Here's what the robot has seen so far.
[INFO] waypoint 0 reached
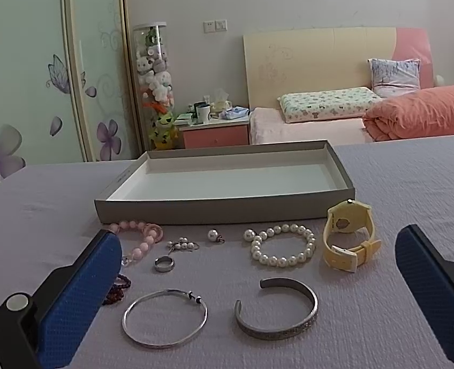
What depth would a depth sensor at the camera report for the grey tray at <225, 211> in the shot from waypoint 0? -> 386 mm
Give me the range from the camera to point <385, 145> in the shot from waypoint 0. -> 579 mm
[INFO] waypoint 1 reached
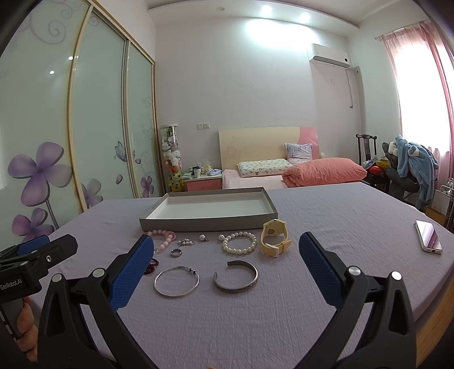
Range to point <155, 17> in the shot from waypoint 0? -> 2229 mm
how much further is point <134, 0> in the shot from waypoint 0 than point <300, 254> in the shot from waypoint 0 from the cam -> 1875 mm
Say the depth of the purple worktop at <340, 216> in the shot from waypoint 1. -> 375 mm
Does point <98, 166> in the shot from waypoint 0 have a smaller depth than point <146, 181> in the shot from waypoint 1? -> Yes
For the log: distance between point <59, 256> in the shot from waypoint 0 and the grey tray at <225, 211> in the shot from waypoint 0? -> 211 mm
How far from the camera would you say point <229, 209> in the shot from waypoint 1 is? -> 500 mm
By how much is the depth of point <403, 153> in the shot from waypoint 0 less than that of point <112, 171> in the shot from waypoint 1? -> 739 mm
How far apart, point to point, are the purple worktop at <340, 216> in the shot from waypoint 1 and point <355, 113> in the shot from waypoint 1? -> 3160 mm
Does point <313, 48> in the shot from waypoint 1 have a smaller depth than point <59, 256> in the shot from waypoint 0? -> No
